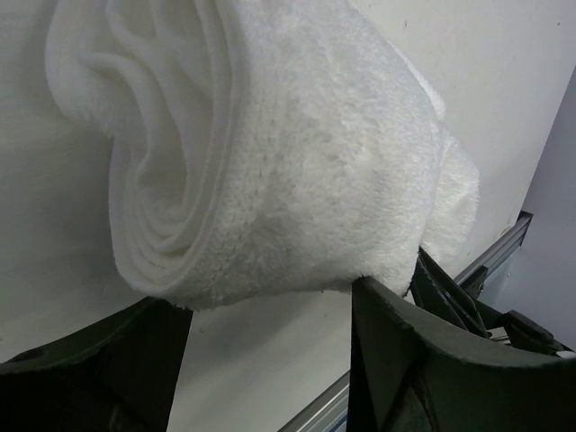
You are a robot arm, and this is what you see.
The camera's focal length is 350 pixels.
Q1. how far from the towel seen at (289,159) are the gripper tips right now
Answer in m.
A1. I estimate 0.070 m.

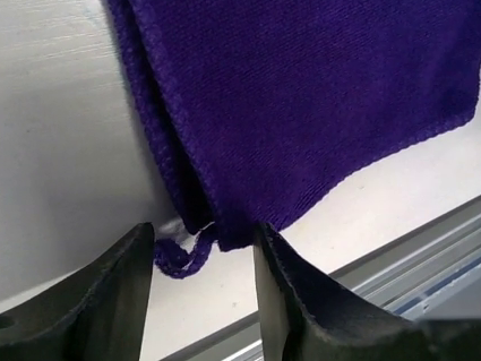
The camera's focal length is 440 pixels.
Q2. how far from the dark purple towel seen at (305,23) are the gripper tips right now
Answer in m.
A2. I estimate 0.073 m.

